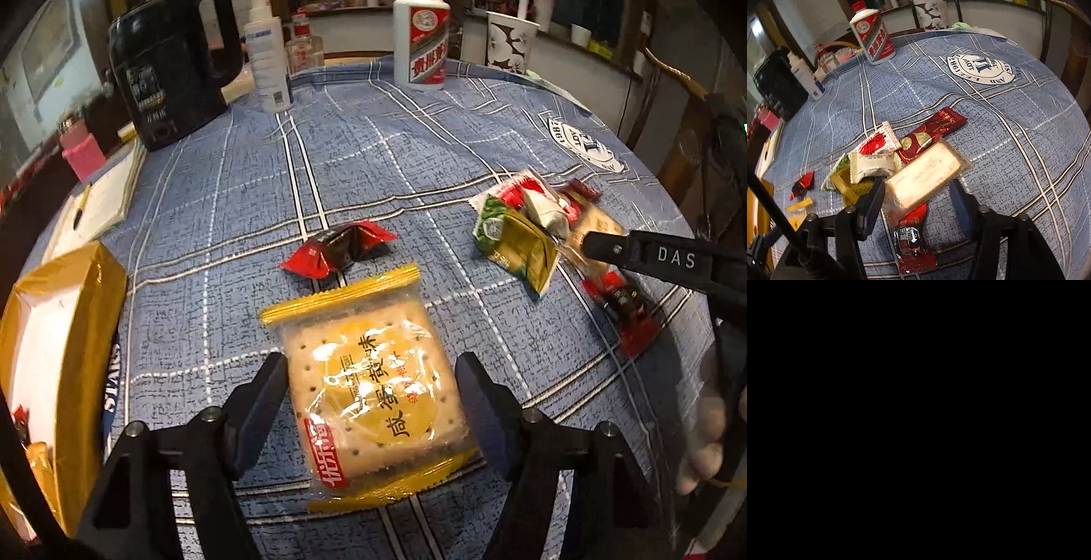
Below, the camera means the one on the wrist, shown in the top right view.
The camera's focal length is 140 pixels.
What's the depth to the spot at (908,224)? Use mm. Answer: 102 mm from the camera.
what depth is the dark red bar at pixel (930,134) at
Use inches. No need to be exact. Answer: Depth: 6 in.
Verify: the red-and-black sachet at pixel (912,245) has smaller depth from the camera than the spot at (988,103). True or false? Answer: true
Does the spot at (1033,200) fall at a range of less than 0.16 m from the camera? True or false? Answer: true
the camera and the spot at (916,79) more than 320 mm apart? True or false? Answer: false
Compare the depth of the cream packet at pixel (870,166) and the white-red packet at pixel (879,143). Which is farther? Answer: The more distant is the white-red packet.
